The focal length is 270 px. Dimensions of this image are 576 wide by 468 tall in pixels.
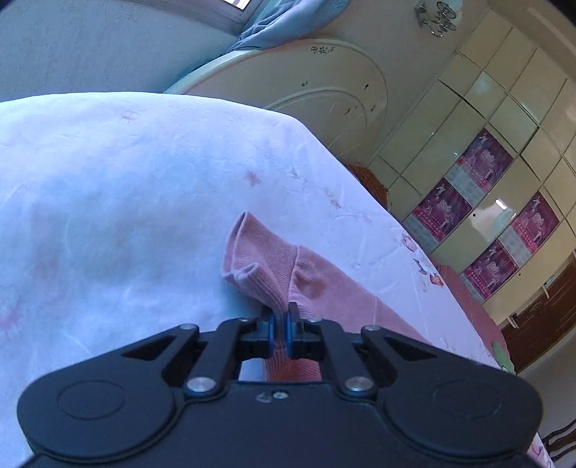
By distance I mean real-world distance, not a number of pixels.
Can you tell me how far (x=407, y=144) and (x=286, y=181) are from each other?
2.218 meters

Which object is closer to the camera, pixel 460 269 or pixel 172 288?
pixel 172 288

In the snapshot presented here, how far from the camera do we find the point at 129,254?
12.7 centimetres

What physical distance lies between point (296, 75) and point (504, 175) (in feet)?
6.734

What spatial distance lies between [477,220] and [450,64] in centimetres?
138.1

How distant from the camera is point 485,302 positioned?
1957mm

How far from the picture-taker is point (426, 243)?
2161 mm

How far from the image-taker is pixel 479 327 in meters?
1.233

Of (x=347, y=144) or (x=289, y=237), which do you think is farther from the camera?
(x=347, y=144)

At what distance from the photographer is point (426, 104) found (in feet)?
6.003

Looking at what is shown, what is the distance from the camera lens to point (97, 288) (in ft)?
0.352

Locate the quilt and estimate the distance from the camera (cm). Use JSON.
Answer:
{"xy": [108, 202], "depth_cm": 12.9}

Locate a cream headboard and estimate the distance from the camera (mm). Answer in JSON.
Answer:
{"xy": [310, 83], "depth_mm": 794}

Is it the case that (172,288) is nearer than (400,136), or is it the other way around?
(172,288)

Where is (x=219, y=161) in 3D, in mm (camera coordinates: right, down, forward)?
(-51, -69, 212)

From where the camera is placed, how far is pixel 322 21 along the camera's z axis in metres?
0.524

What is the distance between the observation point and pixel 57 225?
10.2 cm

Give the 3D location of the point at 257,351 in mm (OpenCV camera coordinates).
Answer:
(-9, 39, 95)

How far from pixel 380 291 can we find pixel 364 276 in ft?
0.083
